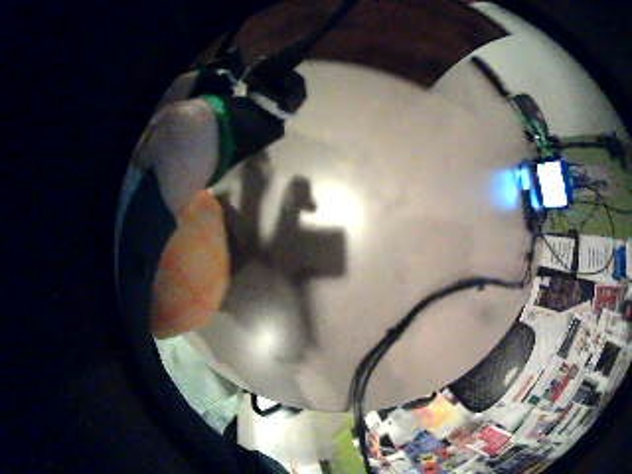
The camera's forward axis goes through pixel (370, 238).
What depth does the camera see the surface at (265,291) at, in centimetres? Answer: 11 centimetres
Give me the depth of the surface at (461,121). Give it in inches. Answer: 7 inches
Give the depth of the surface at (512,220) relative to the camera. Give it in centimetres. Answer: 21 centimetres
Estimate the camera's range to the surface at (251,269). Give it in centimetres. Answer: 11 centimetres
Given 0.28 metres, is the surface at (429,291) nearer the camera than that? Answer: yes
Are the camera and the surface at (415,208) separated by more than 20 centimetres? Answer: no
